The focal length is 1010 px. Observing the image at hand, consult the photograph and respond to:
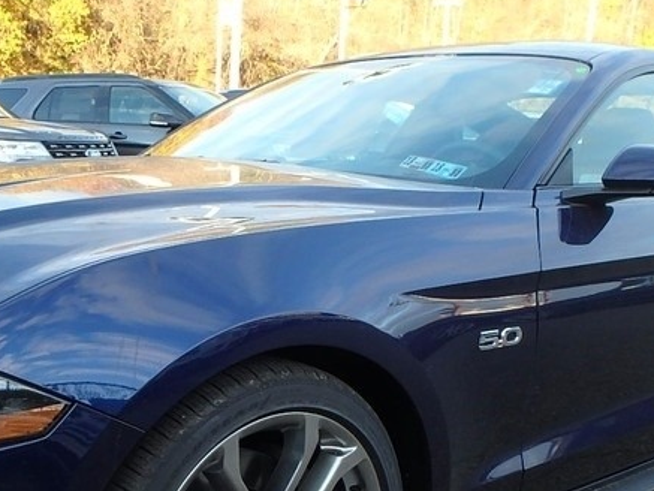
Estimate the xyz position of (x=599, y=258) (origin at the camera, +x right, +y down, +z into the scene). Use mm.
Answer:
(683, 39, 2656)

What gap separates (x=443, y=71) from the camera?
3240 mm

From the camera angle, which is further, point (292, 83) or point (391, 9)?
point (391, 9)

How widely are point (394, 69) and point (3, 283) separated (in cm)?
196

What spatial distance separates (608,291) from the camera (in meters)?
2.67

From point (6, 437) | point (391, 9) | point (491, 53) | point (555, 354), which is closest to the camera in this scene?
point (6, 437)

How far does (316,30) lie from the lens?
43.3 m

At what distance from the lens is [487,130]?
112 inches

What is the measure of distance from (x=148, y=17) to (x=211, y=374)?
124 feet

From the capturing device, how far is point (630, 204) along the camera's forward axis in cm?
284

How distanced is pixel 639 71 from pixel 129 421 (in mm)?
2118

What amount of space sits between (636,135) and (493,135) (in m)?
0.58

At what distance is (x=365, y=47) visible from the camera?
4770 cm

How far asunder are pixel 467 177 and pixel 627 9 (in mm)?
66199

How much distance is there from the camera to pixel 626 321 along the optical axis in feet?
8.99

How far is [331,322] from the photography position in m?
2.01

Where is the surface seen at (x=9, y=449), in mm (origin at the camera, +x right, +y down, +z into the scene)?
(-518, 332, 1586)

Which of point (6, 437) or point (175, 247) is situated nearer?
point (6, 437)

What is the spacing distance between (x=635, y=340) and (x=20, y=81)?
1056 cm

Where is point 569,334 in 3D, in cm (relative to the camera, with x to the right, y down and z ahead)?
(59, 22, 256)

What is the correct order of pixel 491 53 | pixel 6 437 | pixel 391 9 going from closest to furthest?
pixel 6 437
pixel 491 53
pixel 391 9

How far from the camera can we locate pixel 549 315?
2504mm

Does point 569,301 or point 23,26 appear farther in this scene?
point 23,26
